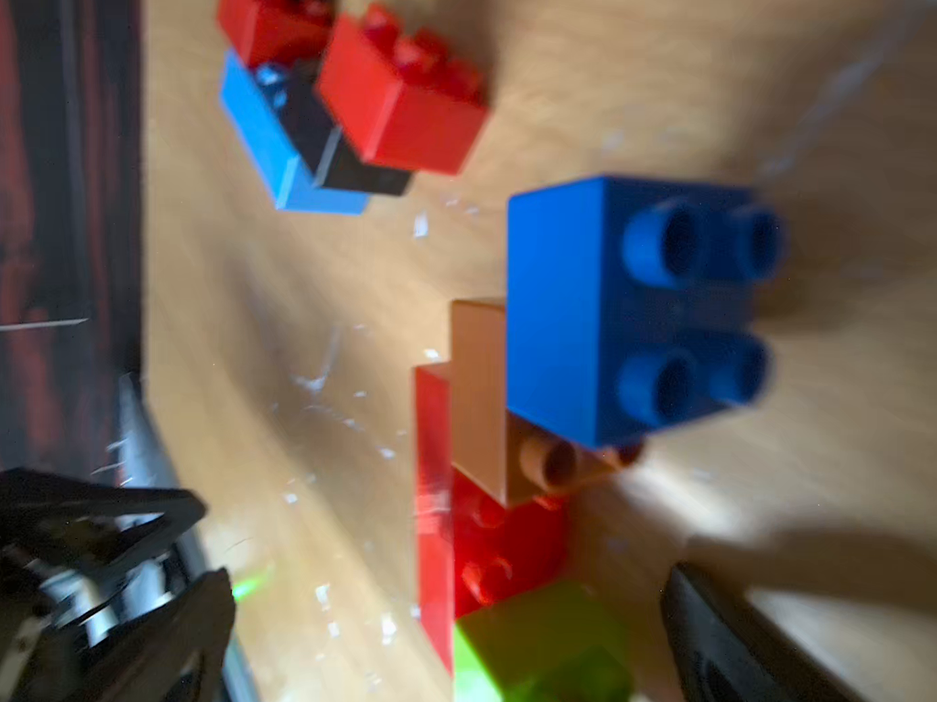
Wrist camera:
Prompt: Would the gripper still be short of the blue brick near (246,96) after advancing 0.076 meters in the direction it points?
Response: yes

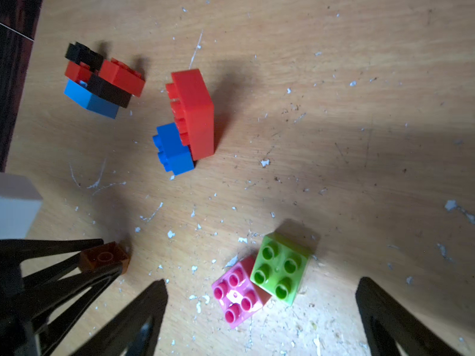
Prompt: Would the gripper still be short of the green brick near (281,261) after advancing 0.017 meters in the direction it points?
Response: yes

